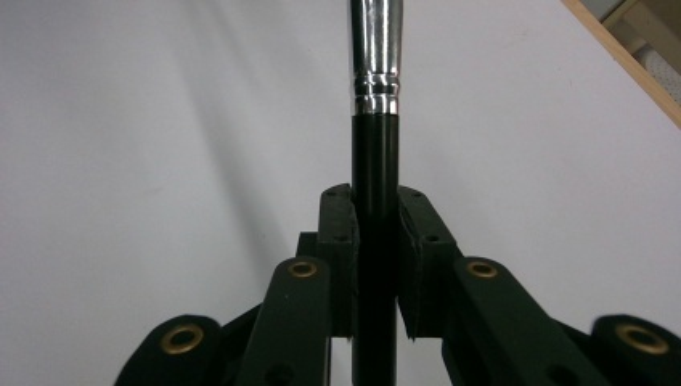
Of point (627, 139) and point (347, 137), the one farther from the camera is point (627, 139).
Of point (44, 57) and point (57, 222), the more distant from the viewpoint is point (44, 57).
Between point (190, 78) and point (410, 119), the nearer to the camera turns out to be point (190, 78).
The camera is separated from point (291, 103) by 20.2 centimeters.
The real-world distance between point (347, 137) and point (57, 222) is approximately 14.2 centimeters.
